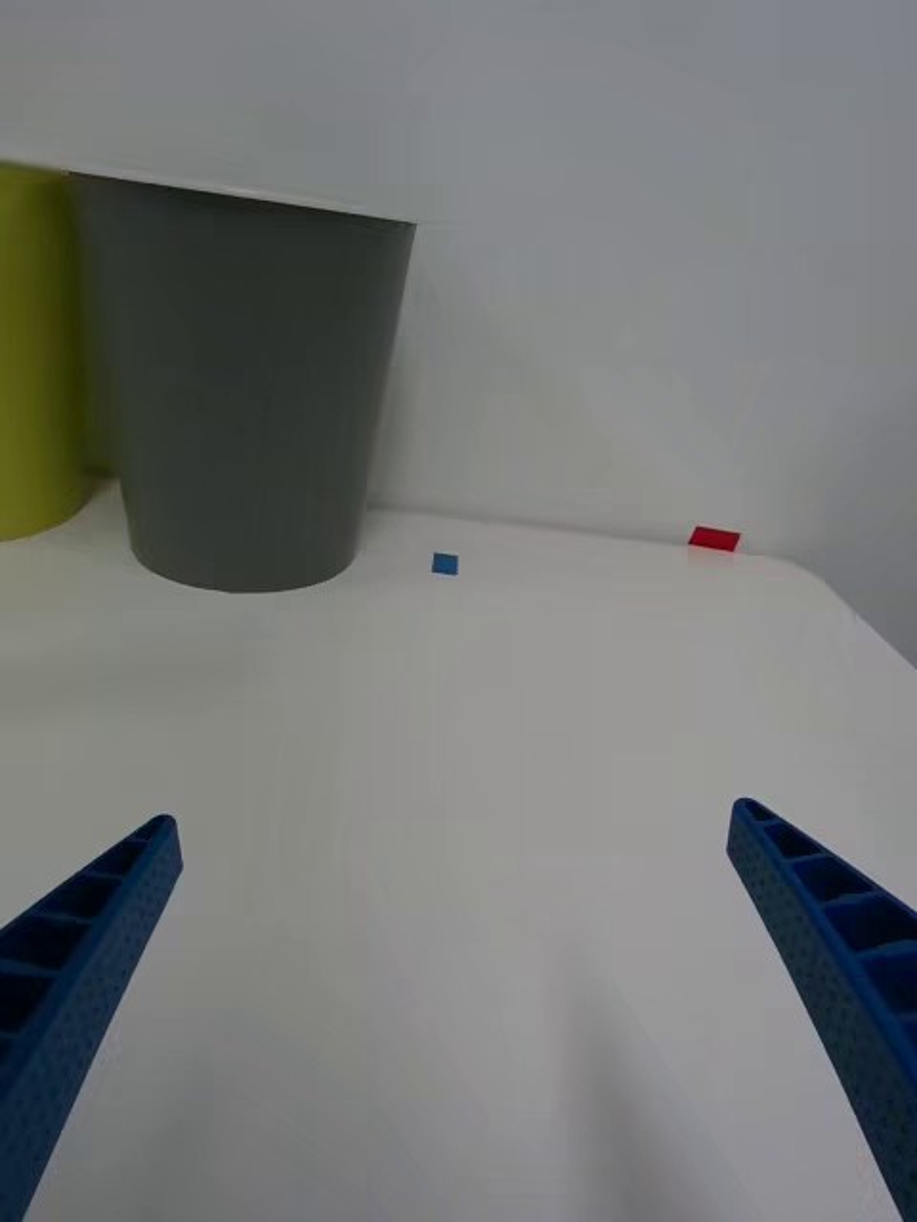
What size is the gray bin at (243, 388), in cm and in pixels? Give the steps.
True size ≈ 23.0 cm
Edge pixels: (188, 582), (246, 199)
Size in the image = sqrt((246 - 188)^2 + (582 - 199)^2) = 387 px
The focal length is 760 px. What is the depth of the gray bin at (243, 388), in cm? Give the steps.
Distance = focal length * true size / size in the image = 760 * 23.0 / 387 = 45.2 cm
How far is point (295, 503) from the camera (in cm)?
47.1
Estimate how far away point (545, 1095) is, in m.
0.225
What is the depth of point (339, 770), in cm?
34.6
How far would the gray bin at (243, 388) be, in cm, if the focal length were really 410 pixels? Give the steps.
Distance = focal length * true size / size in the image = 410 * 23.0 / 387 = 24.4 cm
